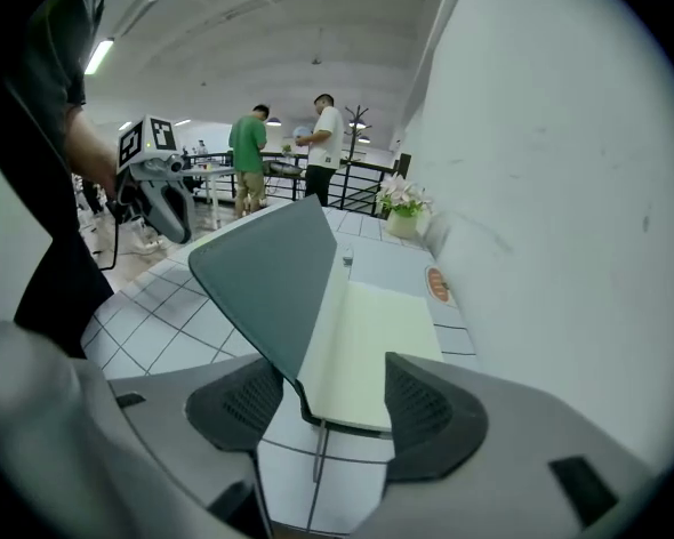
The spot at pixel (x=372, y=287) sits 31.2 cm from the camera.
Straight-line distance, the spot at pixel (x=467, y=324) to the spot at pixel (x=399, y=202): 38.4 cm.
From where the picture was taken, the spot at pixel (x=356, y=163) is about 228.2 cm away.
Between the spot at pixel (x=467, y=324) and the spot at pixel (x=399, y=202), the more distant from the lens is the spot at pixel (x=399, y=202).
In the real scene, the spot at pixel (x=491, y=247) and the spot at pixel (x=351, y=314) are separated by 28.6 cm, point to point.
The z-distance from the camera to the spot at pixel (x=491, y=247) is 25.4 cm.
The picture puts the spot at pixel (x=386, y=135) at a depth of 390.7 cm.
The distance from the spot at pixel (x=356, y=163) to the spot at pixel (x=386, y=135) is 287.5 cm.
